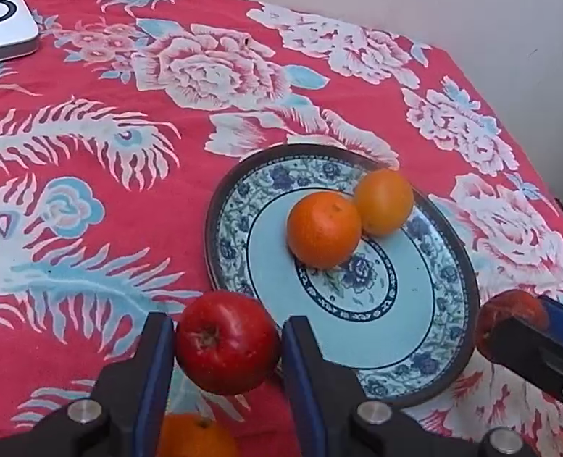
**Which one's further back, the plate at x=416, y=342 or the red apple at x=228, y=343? Use a full sentence.**
Of the plate at x=416, y=342 and the red apple at x=228, y=343, the one sitting further away is the plate.

**how much deeper in the frame is point x=298, y=222 than point x=48, y=391
Give it in cm. Round it. Use a full sentence.**
The additional distance from the camera to point x=298, y=222, beyond point x=48, y=391, is 6 cm.

**please estimate depth for point x=30, y=93
Give it in cm. Round it. Use a full sentence.**
The z-distance from the camera to point x=30, y=93 is 22 cm.

**Which is the closer of the two, point x=238, y=142 or point x=406, y=108? Use a full sentence.**
Of point x=238, y=142 and point x=406, y=108, the one in front from the camera's view is point x=238, y=142.

**distance camera point x=394, y=129
Give it in cm. Round it. Use a full sentence.**
Point x=394, y=129 appears at a camera distance of 33 cm.

**Need depth of point x=539, y=398 from the camera. Give it in cm. Round it. Use a full sentence.**
Point x=539, y=398 appears at a camera distance of 22 cm.

